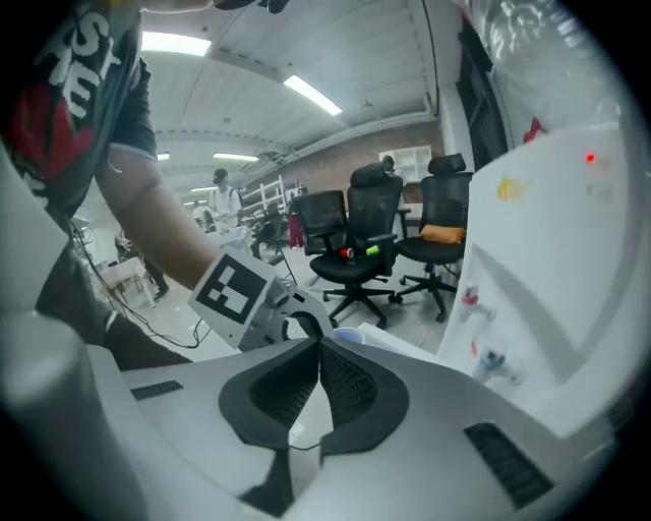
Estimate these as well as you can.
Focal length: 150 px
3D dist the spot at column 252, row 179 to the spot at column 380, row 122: 4.3 metres
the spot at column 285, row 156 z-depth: 3.7 metres
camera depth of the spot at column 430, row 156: 2.2 metres
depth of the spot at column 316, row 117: 2.4 metres
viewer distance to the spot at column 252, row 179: 4.6 metres
